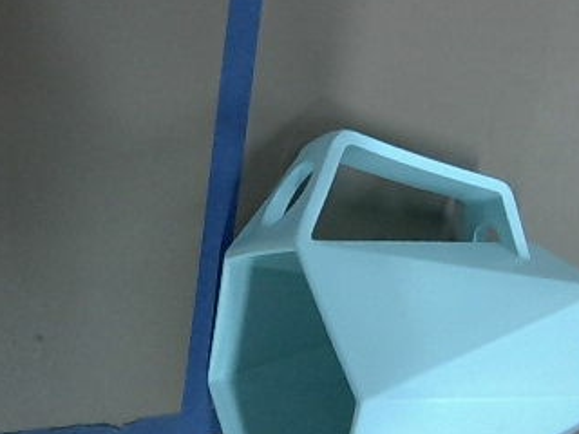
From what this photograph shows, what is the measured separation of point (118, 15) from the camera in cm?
22.0

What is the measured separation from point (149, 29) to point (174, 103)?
0.022 metres

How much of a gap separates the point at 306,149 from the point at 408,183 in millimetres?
40

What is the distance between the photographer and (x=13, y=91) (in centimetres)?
21.5

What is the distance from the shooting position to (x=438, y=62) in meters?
0.268

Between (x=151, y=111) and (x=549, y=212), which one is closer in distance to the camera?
(x=151, y=111)

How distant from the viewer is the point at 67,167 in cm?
22.7

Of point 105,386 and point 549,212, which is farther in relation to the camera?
point 549,212

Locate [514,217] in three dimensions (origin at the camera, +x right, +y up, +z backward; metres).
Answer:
(0.071, 0.000, -0.266)

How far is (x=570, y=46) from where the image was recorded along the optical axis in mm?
289

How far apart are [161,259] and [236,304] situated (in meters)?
0.028

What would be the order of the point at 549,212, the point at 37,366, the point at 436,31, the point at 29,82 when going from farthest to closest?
1. the point at 549,212
2. the point at 436,31
3. the point at 37,366
4. the point at 29,82

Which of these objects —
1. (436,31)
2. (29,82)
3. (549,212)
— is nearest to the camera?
(29,82)

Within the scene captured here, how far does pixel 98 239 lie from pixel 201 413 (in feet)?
0.231

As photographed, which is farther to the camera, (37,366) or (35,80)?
(37,366)

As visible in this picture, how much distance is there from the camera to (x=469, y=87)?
0.907ft

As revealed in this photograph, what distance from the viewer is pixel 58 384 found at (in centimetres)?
24.7

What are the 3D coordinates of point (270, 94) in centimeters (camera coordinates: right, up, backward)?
(-0.6, 3.6, -24.6)

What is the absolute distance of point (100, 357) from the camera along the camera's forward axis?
0.820 feet

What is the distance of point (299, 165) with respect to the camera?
0.250m

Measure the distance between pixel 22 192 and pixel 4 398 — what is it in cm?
6.1

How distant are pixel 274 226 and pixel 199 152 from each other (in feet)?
0.104

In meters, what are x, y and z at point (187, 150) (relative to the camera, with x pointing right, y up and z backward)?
(-0.029, 0.019, -0.240)
